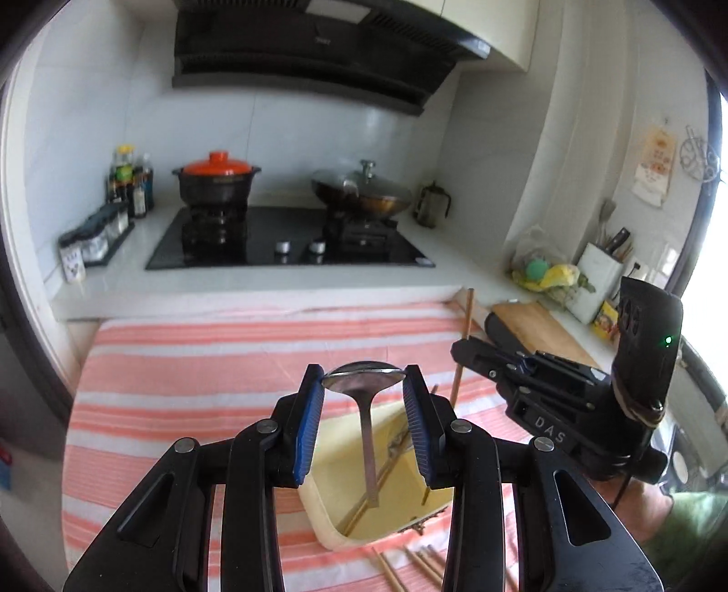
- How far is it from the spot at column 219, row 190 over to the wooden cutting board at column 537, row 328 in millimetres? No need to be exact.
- 852 mm
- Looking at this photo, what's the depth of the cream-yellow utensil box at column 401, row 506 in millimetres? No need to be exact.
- I'd say 287 mm.
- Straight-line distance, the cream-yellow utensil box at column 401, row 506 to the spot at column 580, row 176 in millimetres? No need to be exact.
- That's roughly 1052 mm.
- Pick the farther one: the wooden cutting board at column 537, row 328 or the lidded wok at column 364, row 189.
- The lidded wok is deeper.
